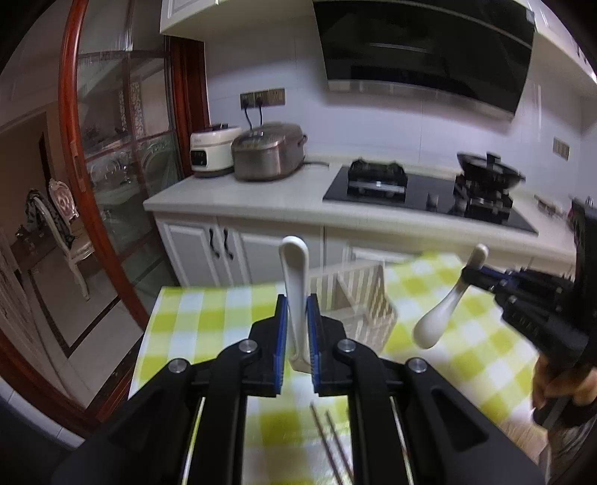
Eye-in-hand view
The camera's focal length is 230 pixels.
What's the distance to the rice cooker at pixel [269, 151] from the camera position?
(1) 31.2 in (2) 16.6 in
(1) 31.2 in
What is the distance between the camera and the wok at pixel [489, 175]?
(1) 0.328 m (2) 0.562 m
(2) 0.562 m
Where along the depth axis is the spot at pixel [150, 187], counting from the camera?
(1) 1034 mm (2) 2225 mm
(1) 1034 mm
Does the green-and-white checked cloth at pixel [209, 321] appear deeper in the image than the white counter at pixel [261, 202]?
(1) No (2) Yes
(1) No
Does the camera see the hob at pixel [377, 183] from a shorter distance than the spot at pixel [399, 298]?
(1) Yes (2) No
(2) No
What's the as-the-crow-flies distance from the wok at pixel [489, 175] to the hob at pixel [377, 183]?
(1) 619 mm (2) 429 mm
(2) 429 mm
